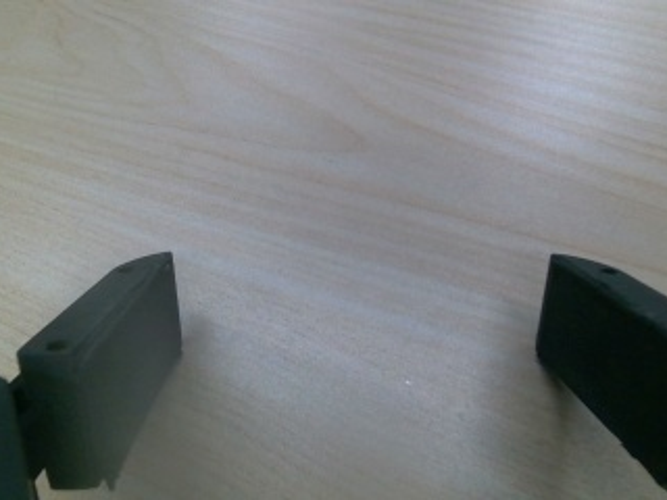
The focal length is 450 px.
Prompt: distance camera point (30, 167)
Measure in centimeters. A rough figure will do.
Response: Looks like 12 centimeters.

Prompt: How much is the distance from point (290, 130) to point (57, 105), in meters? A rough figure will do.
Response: Best guess: 0.07 meters.

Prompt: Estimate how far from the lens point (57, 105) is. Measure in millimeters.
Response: The depth is 135 millimeters.

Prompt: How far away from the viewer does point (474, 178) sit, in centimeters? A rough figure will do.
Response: 13 centimeters or so.

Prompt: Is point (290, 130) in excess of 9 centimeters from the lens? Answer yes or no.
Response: Yes

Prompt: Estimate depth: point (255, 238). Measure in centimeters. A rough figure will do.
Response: Approximately 11 centimeters.

